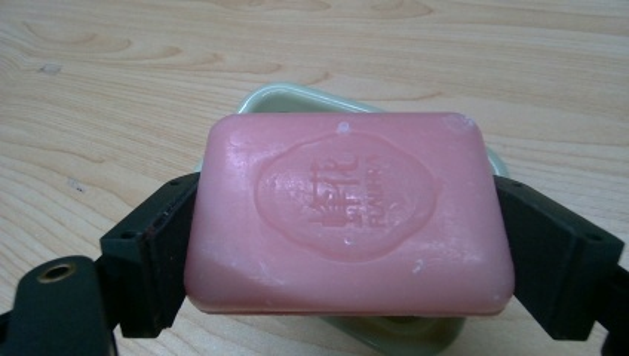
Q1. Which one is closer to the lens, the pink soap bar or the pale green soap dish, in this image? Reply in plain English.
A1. Comparing the pink soap bar and the pale green soap dish, the smaller distance from the camera belongs to the pink soap bar.

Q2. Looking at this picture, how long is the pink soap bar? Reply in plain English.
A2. The estimate for the length of the pink soap bar is 0.072 m.

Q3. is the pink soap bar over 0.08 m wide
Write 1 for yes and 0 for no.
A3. 0

